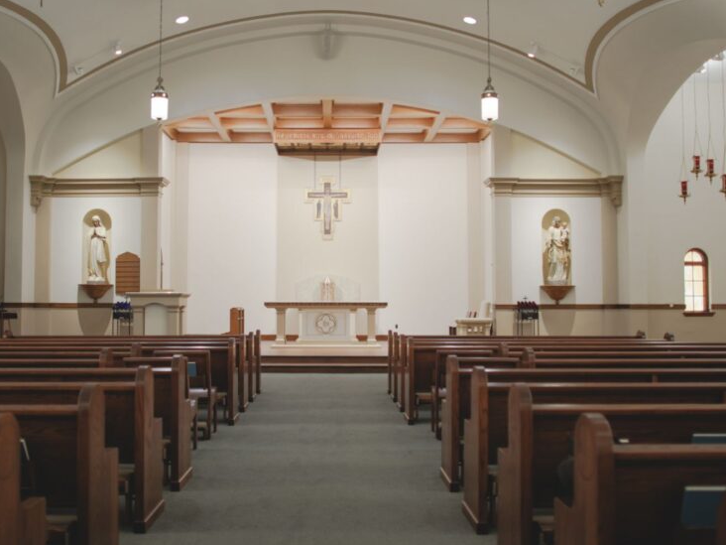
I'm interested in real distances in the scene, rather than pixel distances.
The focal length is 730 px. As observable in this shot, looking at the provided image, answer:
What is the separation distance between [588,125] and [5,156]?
9525 millimetres

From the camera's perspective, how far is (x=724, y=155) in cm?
1290

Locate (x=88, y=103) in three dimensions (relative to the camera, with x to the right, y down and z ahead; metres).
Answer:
(-4.51, -2.77, 11.82)

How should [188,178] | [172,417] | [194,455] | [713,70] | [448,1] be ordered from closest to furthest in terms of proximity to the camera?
1. [172,417]
2. [194,455]
3. [448,1]
4. [713,70]
5. [188,178]

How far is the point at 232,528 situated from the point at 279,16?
9.14m

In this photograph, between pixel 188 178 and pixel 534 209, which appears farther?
pixel 188 178

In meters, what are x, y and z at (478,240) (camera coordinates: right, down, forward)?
(2.33, -0.64, 14.81)

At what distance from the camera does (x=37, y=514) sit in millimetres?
2273

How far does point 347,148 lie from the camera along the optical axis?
592 inches

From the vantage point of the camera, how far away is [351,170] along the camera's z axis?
15204 mm

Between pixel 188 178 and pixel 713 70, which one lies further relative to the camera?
pixel 188 178

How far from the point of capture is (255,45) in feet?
38.2

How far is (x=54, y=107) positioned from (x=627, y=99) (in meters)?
8.83

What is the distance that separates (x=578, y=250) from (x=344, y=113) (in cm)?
489

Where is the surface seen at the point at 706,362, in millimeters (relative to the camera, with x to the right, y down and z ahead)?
(2230, 587, 4809)

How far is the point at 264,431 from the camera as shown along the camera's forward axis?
19.2ft

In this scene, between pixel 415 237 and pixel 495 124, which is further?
pixel 415 237

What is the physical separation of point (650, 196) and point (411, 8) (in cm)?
542

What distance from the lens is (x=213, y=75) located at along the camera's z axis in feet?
38.6

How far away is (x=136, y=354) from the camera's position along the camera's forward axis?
519cm

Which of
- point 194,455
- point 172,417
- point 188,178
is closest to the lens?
point 172,417

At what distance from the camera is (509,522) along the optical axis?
9.63 feet

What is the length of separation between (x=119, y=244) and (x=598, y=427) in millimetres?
11307
